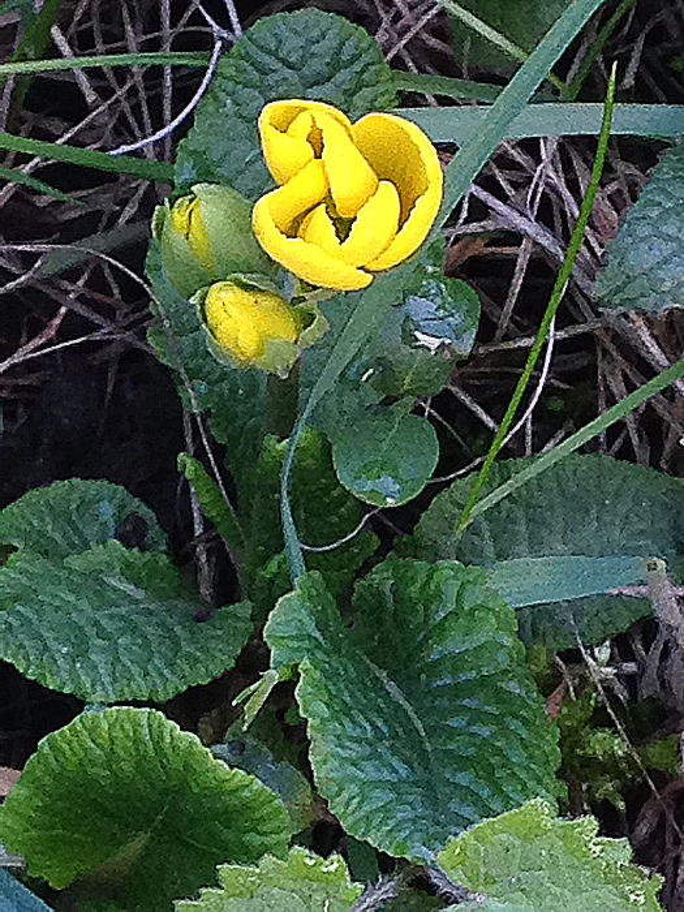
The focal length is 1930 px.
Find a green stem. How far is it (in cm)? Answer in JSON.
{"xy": [550, 309], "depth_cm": 28.0}
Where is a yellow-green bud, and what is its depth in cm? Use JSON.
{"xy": [207, 237], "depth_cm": 27.2}
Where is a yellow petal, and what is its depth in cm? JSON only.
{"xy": [405, 175], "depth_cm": 26.2}
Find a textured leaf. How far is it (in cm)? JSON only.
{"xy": [416, 704], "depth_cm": 29.8}
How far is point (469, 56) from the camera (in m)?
0.347
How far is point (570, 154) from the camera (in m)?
0.350
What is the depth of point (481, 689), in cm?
29.4
